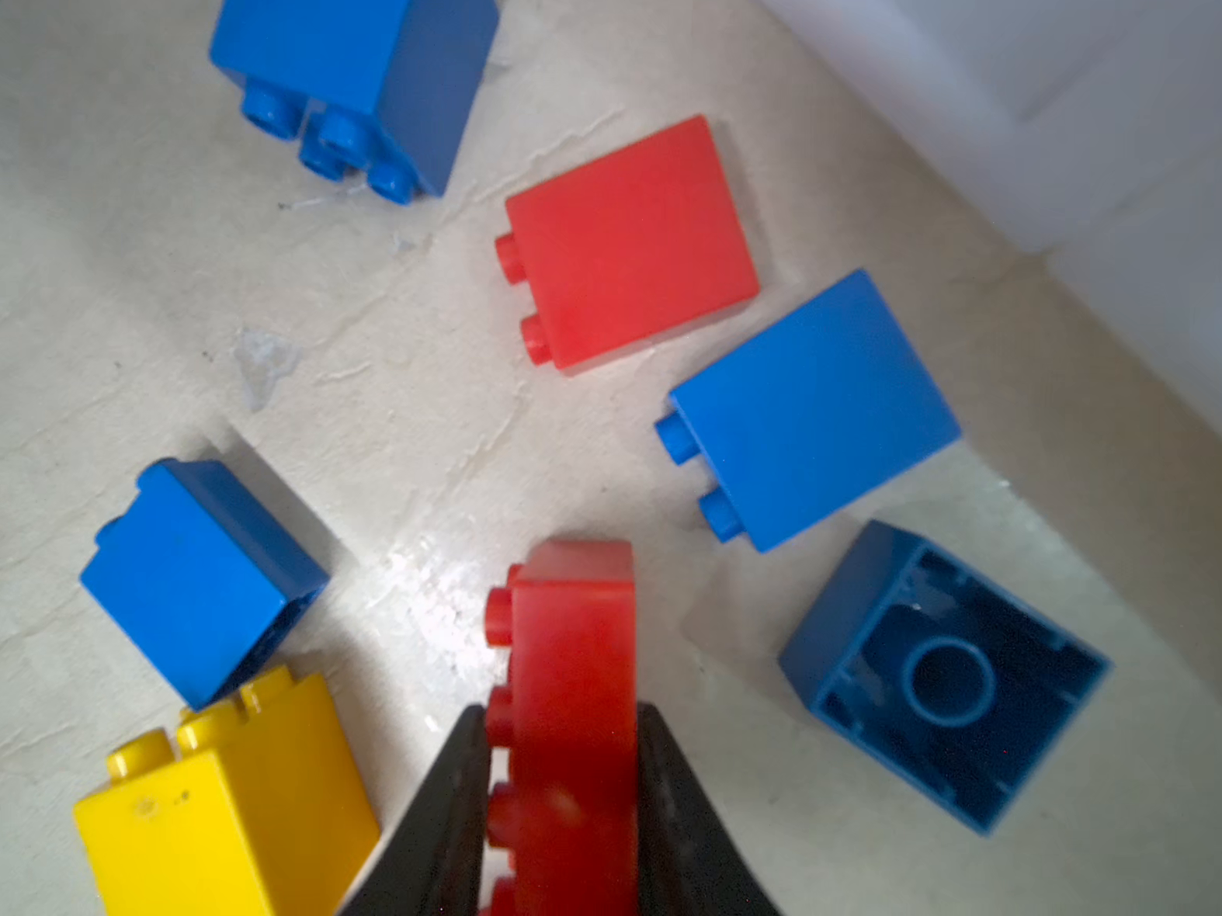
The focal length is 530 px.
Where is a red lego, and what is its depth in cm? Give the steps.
Pixel: (627, 248)
Endpoints: (592, 162), (652, 336)
Apparent size = √((652 - 592)² + (336 - 162)²) = 184 px
Real size ≈ 3.2 cm
Distance from the camera = focal length × real size / apparent size = 530 × 3.2 / 184 = 9.2 cm
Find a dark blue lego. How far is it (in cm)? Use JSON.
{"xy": [369, 57], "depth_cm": 8.6}
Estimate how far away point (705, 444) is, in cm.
9.4
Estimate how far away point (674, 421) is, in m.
0.099
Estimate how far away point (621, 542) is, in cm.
11.0
